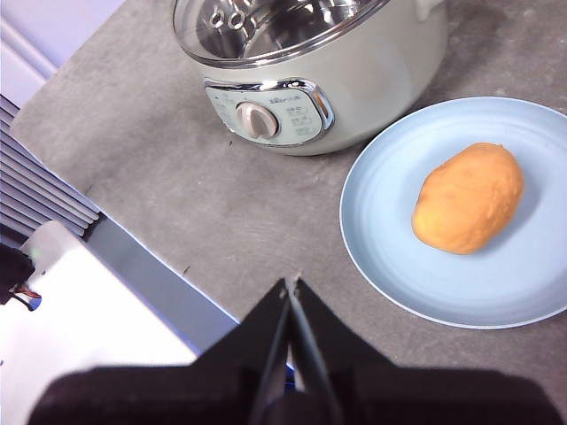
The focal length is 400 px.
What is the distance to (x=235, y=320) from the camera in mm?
361

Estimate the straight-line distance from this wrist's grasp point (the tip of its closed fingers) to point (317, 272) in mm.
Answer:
220

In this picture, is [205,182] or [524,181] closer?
[524,181]

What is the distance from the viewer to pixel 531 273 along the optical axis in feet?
0.936

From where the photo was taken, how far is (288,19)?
465 millimetres

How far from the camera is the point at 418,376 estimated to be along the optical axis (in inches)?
2.25

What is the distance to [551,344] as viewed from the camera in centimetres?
26.3

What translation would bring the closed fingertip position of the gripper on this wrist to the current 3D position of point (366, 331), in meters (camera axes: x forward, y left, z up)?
(0.177, -0.059, -0.068)

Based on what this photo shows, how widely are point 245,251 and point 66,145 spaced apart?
1.274 ft

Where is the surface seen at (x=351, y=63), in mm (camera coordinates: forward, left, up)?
(308, -47, 114)

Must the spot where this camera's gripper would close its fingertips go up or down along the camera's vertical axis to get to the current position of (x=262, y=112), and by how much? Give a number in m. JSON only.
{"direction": "up", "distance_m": 0.109}

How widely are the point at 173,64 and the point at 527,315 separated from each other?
1.837 feet

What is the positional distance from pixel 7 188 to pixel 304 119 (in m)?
1.410

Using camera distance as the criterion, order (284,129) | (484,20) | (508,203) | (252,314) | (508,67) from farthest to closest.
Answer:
(484,20), (508,67), (284,129), (508,203), (252,314)

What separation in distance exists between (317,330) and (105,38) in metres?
0.806

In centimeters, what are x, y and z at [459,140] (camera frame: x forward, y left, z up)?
(35.7, -15.0, 6.3)

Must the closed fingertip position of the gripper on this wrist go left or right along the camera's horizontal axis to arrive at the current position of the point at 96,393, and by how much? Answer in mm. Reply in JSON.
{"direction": "left", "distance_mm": 25}

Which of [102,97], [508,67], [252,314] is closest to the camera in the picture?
[252,314]

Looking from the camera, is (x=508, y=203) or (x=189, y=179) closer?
(x=508, y=203)

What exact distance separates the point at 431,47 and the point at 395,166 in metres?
0.106

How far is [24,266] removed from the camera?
0.479 meters

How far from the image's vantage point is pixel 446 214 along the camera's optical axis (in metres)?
0.275

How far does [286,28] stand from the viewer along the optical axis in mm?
464

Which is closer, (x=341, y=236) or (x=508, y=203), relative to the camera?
(x=508, y=203)

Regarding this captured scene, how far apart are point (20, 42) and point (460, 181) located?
1452mm

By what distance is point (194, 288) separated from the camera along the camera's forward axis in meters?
0.394

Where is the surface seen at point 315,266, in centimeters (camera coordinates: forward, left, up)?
(35.5, -2.2, -4.9)
